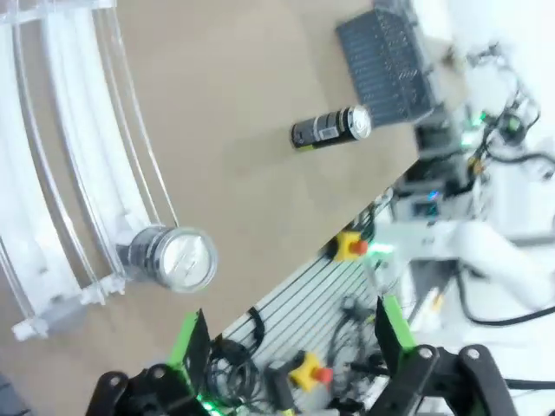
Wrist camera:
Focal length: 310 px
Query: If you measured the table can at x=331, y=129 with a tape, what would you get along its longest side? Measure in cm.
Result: Approximately 15.1 centimetres.
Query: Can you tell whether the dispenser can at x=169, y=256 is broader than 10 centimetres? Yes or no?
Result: No.
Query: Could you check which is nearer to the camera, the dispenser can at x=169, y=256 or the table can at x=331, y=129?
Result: The dispenser can.
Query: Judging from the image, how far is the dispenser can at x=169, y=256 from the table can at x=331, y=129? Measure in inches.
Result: Approximately 14.0 inches.
